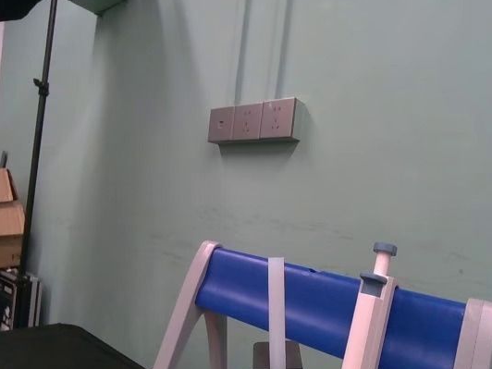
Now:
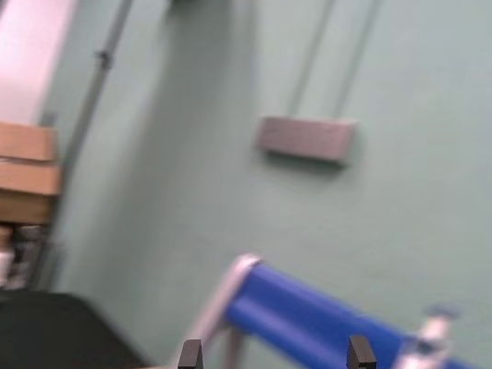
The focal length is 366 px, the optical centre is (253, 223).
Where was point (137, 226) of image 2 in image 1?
[113, 244]
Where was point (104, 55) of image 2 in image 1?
[39, 82]
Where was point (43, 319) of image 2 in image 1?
[33, 353]
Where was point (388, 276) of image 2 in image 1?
[357, 236]
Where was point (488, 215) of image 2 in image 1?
[433, 158]
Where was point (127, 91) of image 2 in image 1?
[74, 114]
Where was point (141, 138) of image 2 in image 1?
[98, 157]
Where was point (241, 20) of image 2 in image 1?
[169, 21]
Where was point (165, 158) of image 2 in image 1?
[125, 172]
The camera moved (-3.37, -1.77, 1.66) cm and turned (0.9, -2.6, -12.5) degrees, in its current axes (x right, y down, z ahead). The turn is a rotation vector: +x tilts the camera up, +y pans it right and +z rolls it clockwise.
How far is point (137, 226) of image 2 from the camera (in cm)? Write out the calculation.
In image 1: (113, 244)
Lens distortion: small
Without the rotation = (113, 244) rotated by (-0.9, 2.6, 12.5) degrees = (130, 221)
Disparity in x = 130 - 137 = -7 px, too small to triangulate
Depth by eye: about 130.9 cm
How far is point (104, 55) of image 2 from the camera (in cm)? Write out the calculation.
In image 1: (39, 82)
Lens distortion: small
Without the rotation = (39, 82) rotated by (-0.9, 2.6, 12.5) degrees = (95, 52)
Disparity in x = 95 - 104 = -9 px, too small to triangulate
Depth by eye: about 107.7 cm
